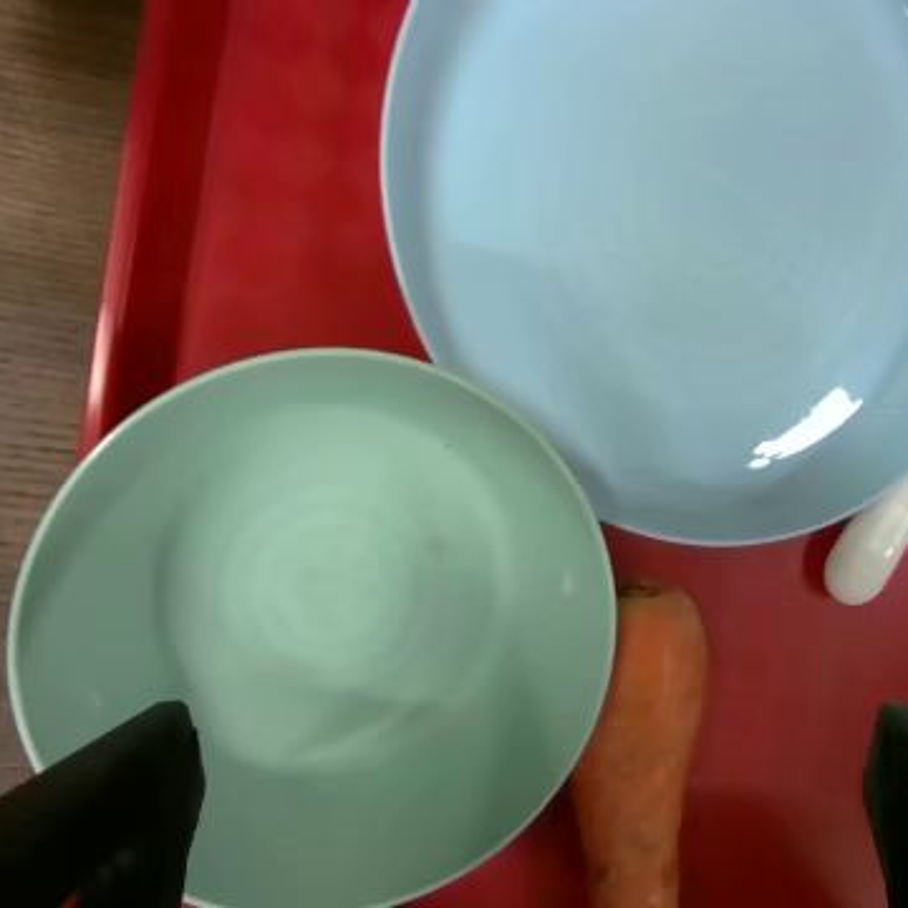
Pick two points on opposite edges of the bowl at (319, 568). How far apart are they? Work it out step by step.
Real size ≈ 11.8 cm
Edge pixels: (104, 444), (536, 813)
Size in pixels = √((536 - 104)² + (813 - 444)²) = 568 px
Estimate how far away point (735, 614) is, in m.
0.245
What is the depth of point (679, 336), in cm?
22.8
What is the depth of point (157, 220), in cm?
18.3
